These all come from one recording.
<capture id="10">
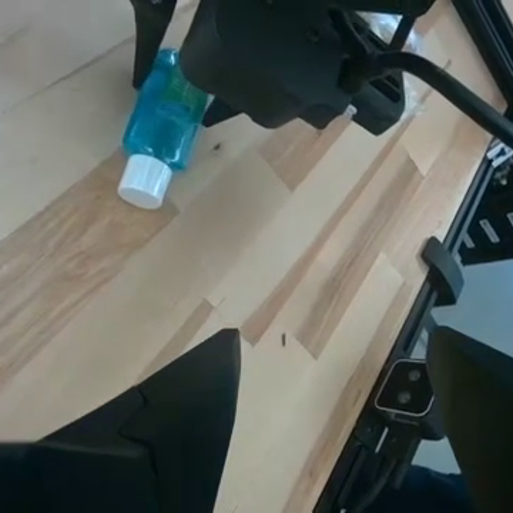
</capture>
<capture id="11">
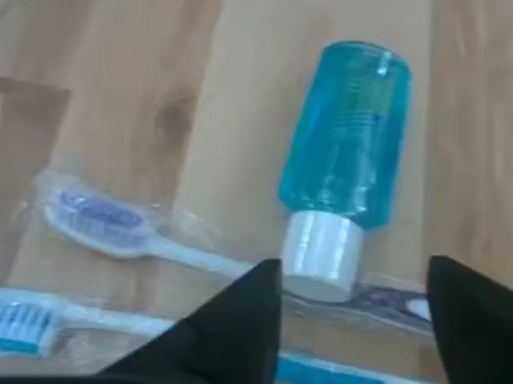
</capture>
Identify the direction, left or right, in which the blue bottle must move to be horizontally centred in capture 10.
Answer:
right
